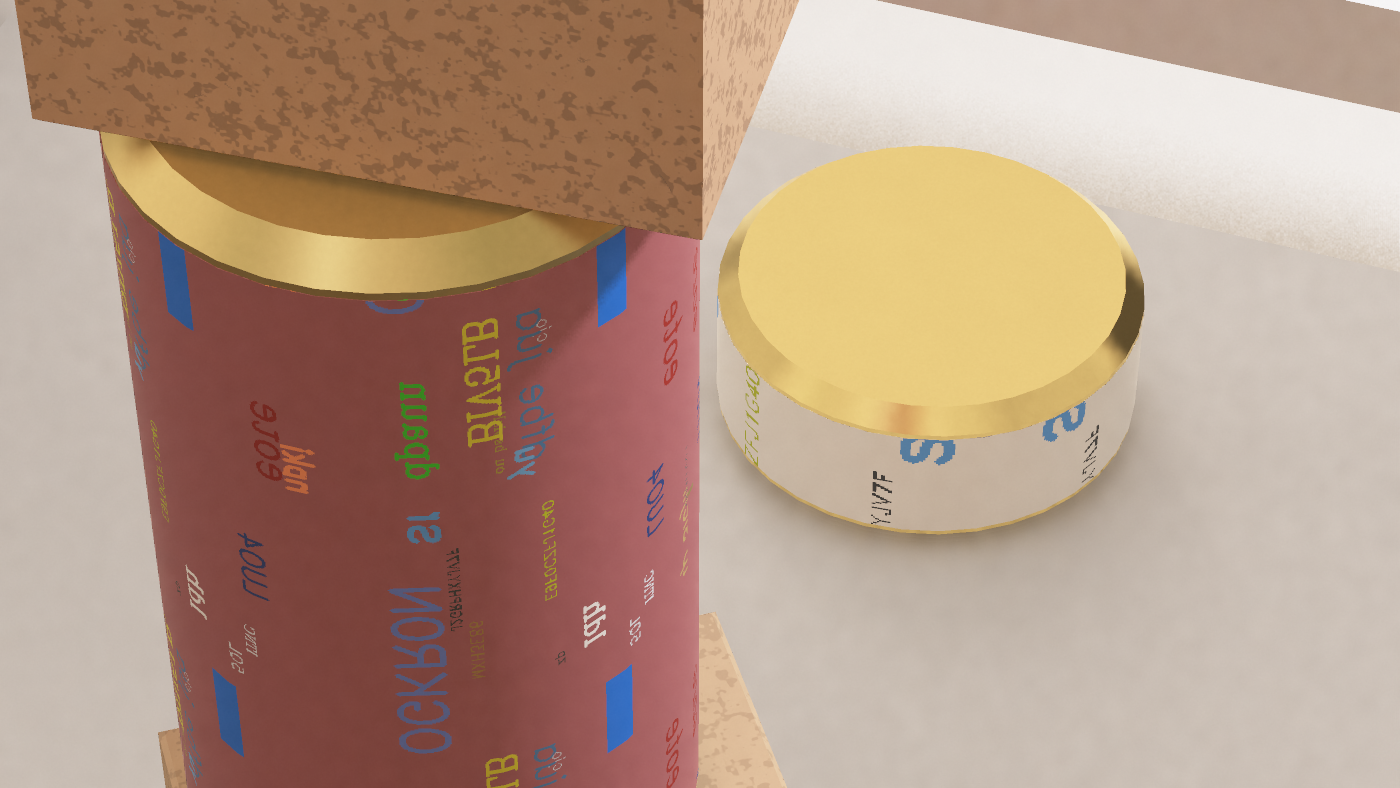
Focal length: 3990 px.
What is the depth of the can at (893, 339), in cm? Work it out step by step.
Real size ≈ 8.3 cm
Edges: (717, 339), (1141, 339)
Apparent size = 1141 − 717 = 424 px
Distance = focal length × real size ÷ apparent size = 3990 × 8.3 ÷ 424 = 78.1 cm
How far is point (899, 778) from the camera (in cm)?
74.3
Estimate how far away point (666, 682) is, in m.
0.483
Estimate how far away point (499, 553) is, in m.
0.444
